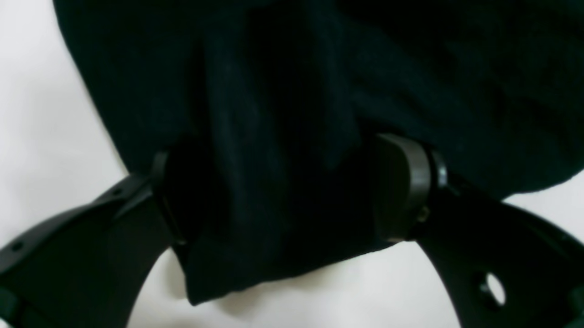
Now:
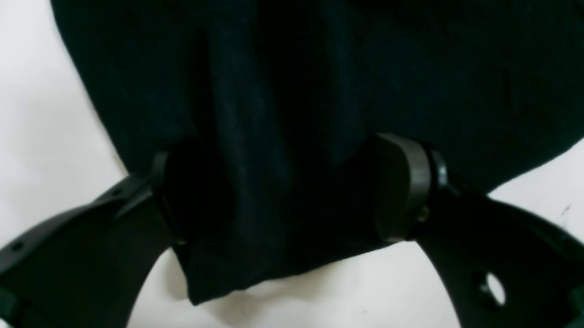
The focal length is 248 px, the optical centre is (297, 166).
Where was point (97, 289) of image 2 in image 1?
on the gripper
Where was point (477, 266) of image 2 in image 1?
on the gripper
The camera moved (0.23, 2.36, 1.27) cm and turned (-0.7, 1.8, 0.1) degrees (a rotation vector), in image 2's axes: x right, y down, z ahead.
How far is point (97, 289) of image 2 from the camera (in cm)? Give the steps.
In image 1: it moves with the camera, so can't triangulate
Depth ≈ 6.0 cm
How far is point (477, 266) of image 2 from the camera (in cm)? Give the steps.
In image 1: it moves with the camera, so can't triangulate
Depth ≈ 6.2 cm
